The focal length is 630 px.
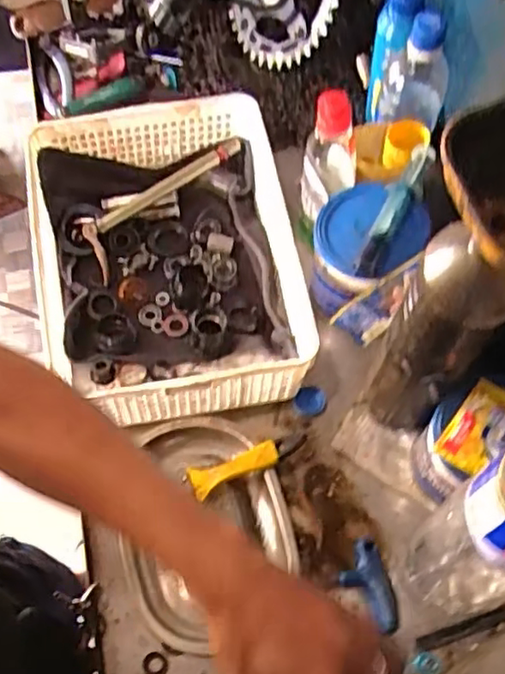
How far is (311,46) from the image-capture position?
793 millimetres

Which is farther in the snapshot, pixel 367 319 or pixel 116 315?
pixel 116 315

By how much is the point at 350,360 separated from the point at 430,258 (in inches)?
9.03

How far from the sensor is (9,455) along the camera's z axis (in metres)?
0.399

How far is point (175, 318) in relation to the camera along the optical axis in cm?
68.4

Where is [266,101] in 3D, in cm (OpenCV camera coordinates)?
(1.0, -25.6, 83.3)

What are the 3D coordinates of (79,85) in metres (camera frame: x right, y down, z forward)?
(-0.219, -0.293, 0.867)

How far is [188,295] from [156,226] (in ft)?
0.305

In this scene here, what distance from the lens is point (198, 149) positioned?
0.775m

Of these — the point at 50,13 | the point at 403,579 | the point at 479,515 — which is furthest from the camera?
the point at 50,13

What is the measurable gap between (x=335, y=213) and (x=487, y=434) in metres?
0.263

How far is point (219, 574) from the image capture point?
36.0 cm

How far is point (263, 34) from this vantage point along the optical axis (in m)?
0.815

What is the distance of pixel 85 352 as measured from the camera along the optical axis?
643 mm

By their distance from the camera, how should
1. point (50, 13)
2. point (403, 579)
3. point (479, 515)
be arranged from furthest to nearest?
1. point (50, 13)
2. point (403, 579)
3. point (479, 515)

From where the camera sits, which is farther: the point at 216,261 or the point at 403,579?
the point at 216,261

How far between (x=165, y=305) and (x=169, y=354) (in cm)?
6.0

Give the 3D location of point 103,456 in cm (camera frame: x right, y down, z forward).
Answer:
(-9.4, 7.6, 38.3)

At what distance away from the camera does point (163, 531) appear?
0.373 meters

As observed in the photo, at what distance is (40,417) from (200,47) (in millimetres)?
555

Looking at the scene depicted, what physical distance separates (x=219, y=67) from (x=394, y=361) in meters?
0.465

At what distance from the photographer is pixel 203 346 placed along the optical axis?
2.191ft
